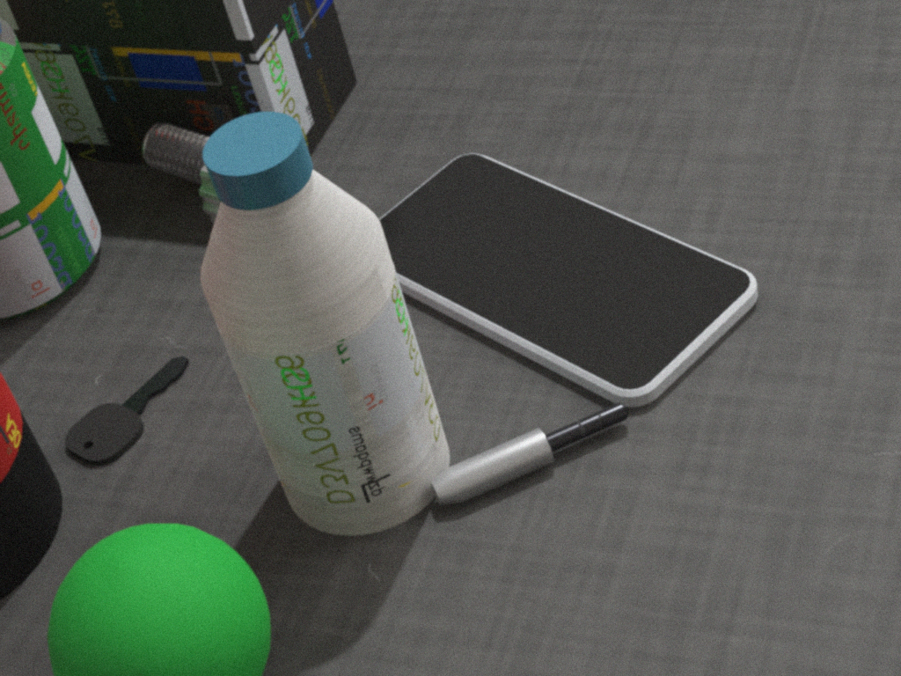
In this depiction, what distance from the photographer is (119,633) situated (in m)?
0.505

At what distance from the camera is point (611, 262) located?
65.5 cm

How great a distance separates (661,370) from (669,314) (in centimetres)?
2.8

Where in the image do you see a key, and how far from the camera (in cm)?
(119, 420), 65.6 cm

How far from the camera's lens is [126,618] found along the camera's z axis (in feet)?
1.659

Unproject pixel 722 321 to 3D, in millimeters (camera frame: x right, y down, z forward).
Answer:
(96, -6, 623)

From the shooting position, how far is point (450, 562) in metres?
0.578

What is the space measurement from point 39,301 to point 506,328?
0.647ft

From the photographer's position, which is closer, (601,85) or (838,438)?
(838,438)

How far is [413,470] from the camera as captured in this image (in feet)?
1.921

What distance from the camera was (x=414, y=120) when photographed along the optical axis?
2.492ft

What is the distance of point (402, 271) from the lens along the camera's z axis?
2.218ft

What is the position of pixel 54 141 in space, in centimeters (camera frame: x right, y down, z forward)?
(-15.6, -7.7, 69.7)

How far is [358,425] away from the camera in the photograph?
1.840ft

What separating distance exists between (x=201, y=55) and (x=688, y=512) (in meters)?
0.284

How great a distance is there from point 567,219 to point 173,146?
168mm

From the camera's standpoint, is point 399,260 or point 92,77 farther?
point 92,77

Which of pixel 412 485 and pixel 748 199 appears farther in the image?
pixel 748 199

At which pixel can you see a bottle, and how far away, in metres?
(318,333), 0.533 metres
